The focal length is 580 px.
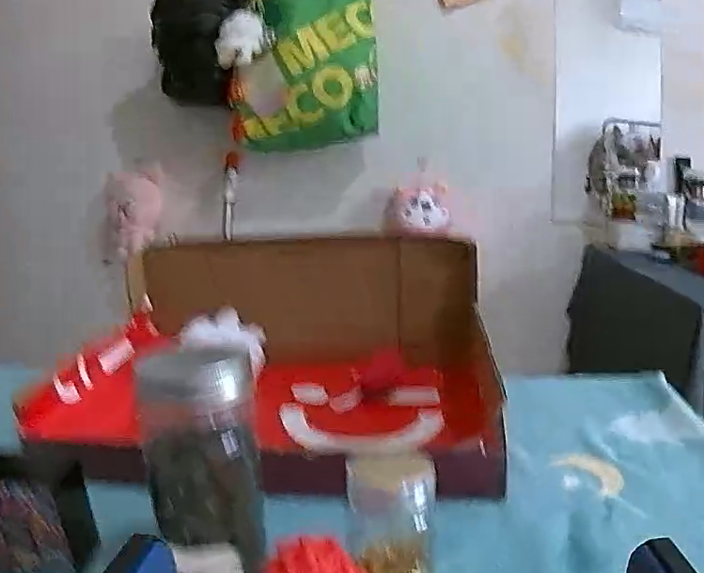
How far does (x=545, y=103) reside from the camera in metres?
1.371

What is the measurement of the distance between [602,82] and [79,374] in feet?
4.506

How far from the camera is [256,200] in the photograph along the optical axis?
59.33 inches

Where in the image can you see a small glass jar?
[393,539]

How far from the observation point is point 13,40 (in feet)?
4.893

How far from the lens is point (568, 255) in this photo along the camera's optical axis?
143.7 centimetres

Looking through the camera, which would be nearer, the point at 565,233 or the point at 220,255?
the point at 220,255

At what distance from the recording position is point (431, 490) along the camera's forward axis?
0.249 m

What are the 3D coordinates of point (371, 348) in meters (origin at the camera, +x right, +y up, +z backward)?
(0.021, -0.065, -0.607)

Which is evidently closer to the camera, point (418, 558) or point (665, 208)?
point (418, 558)

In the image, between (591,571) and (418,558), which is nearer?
(418,558)

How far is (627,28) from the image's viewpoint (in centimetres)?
130.0

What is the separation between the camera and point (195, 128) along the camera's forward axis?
148.6 centimetres

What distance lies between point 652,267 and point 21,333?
1804 mm

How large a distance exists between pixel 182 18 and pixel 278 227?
59.8 cm

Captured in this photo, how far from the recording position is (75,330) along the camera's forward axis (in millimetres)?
1645

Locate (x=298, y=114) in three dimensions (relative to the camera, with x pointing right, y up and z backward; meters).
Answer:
(-0.123, 0.390, -1.268)

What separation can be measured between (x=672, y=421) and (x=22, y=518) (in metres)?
0.508
